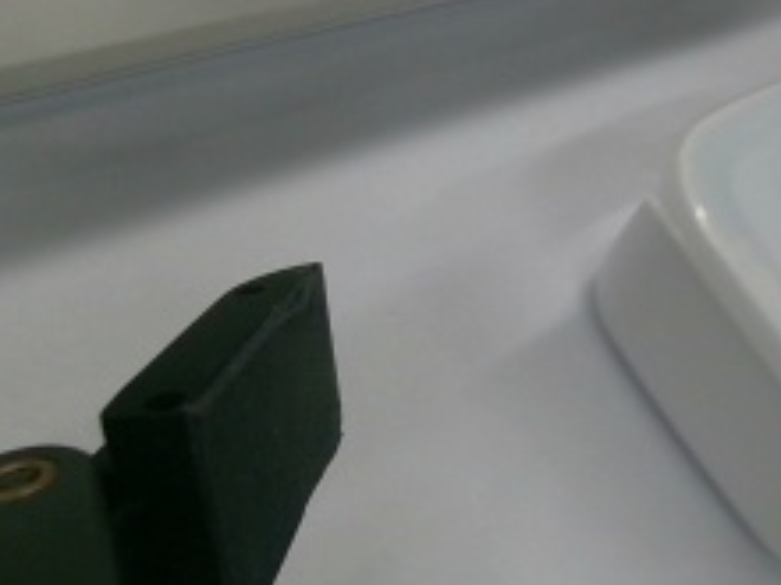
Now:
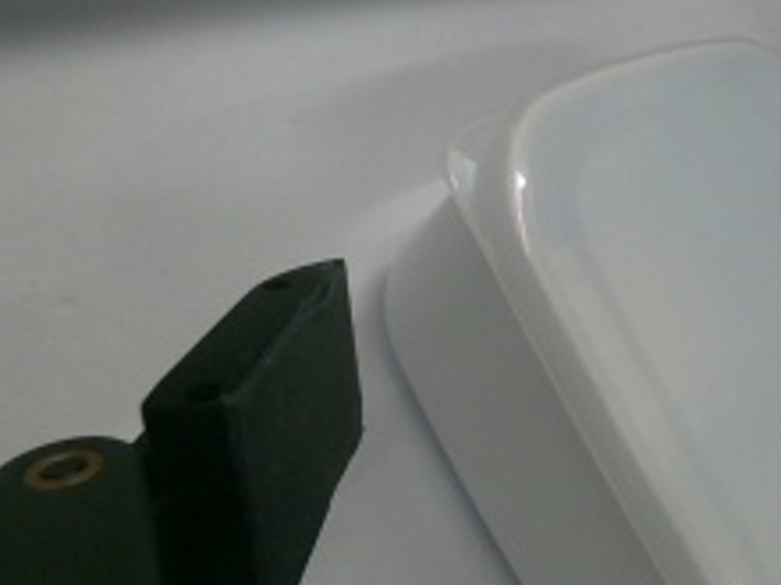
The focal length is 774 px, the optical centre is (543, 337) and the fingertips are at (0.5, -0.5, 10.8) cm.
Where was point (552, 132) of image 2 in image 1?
[709, 151]
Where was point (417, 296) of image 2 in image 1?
[623, 286]
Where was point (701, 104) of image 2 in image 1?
out of view
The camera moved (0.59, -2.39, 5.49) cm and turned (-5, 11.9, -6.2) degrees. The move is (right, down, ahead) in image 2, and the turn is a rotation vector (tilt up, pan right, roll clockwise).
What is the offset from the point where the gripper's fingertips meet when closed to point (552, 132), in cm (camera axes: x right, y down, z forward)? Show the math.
In image 1: (709, 151)
Lens distortion: small
With the camera's turn undone = (709, 151) rotated by (5, -11.9, 6.2) degrees = (571, 94)
Disparity in y = 94 − 132 = -38 px
Pixels from centre = 94 − 337 = -243 px
Depth = (focal length × move down − pixels from centre × move ahead) / disparity = (774 × (-2.39) − (-243) × 5.49) / (-38) = (-1849.86 − (-1334.07)) / (-38) = -515.79 / (-38) = 13.6 cm
Right of the camera = (x − centre x) × depth / focal length = (552 − 543) × 13.6 / 774 = 0.2 cm
Down from the camera = (y − centre y) × depth / focal length = (132 − 337) × 13.6 / 774 = -3.6 cm
From the fingertips = (right, down, depth) − fingertips = (0.2, -3.6, 13.6) − (0.5, -0.5, 10.8) = (-0.3, -3.1, 2.8) cm
Is that point where the fingertips would close? no
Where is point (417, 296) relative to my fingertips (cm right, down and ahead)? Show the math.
In image 1: (623, 286)
Lens distortion: small
With the camera's turn undone = (623, 286) rotated by (5, -11.9, 6.2) degrees = (471, 218)
Disparity in y = 218 − 296 = -78 px
Pixels from centre = 218 − 337 = -119 px
Depth = (focal length × move down − pixels from centre × move ahead) / disparity = (774 × (-2.39) − (-119) × 5.49) / (-78) = (-1849.86 − (-653.31)) / (-78) = -1196.55 / (-78) = 15.3 cm
Right of the camera = (x − centre x) × depth / focal length = (417 − 543) × 15.3 / 774 = -2.5 cm
Down from the camera = (y − centre y) × depth / focal length = (296 − 337) × 15.3 / 774 = -0.8 cm
From the fingertips = (right, down, depth) − fingertips = (-2.5, -0.8, 15.3) − (0.5, -0.5, 10.8) = (-3.0, -0.3, 4.5) cm
Is that point where the fingertips would close? no
